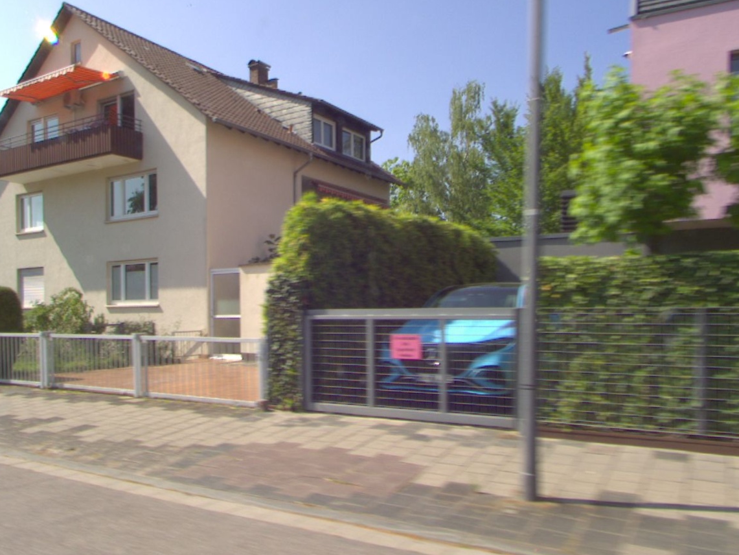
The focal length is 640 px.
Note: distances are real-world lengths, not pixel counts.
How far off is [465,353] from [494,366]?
389 mm

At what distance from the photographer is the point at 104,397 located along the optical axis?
10172mm

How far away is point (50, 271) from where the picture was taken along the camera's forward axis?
2292cm

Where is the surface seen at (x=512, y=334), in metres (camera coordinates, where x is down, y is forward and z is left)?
(0.74, 8.57, -1.87)

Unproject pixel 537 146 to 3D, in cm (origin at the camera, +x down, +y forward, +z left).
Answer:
(-98, 515, -131)

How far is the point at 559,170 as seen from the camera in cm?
1939

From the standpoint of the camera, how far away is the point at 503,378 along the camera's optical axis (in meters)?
7.74

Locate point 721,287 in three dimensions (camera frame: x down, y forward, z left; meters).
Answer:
(0.10, 6.45, -3.39)

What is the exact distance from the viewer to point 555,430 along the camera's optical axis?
23.0ft

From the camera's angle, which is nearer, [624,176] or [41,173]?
[624,176]

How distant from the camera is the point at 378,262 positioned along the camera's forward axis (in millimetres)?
10142

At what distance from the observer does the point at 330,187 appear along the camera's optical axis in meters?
25.3

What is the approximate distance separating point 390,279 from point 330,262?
1.81 meters

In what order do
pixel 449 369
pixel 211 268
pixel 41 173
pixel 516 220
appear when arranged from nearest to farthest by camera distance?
pixel 449 369 → pixel 211 268 → pixel 516 220 → pixel 41 173

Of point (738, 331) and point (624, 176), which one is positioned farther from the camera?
point (624, 176)

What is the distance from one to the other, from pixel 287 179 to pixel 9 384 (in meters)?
12.7

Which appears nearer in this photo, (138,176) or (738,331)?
(738,331)

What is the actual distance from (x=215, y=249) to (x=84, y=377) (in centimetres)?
697

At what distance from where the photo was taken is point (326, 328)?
9.03 metres

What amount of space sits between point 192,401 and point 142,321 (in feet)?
28.2

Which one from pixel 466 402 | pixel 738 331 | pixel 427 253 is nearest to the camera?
pixel 738 331

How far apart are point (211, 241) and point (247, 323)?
2.87m

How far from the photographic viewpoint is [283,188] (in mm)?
22459
